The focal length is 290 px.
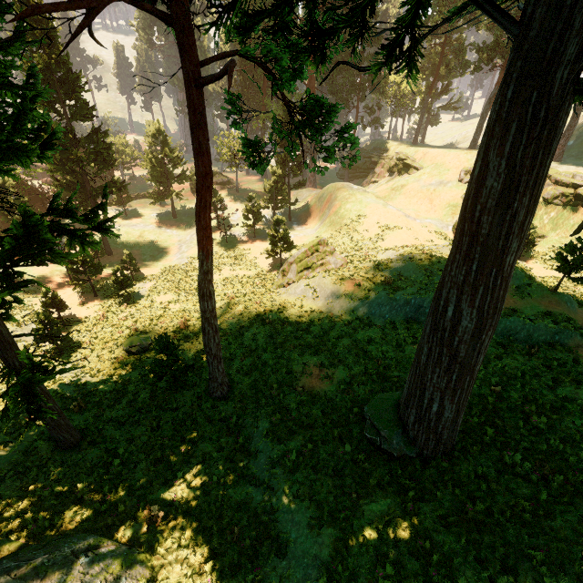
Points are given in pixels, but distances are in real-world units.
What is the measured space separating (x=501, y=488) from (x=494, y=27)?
198 feet

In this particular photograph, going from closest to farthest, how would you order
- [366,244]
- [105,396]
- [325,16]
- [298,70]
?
[325,16] → [298,70] → [105,396] → [366,244]

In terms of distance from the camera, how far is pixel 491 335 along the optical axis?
305 inches

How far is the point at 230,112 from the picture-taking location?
9.42m

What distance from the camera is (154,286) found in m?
29.1

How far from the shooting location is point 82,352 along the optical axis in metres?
19.7

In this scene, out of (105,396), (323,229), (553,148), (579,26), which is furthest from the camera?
(323,229)

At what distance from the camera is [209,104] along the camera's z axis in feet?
245

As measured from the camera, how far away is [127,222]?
45594mm

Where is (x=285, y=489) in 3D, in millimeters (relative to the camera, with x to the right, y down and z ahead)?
(-189, 6340, 9328)

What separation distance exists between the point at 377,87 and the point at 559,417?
2188 inches

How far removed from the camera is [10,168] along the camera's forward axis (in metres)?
7.07

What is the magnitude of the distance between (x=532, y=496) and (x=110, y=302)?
1213 inches

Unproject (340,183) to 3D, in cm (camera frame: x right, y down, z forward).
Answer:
(732, -1622, 4381)

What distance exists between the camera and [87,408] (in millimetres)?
14016

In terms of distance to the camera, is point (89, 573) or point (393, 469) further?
point (393, 469)

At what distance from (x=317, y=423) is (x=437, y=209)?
1404 inches

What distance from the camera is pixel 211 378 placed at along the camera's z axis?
13891 millimetres

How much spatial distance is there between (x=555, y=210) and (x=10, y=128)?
137 ft

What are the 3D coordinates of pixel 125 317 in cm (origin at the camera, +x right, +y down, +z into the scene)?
(-1351, 211, 2369)

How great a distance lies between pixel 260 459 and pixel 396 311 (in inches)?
444

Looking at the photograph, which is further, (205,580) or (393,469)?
(393,469)

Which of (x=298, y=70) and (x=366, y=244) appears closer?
(x=298, y=70)
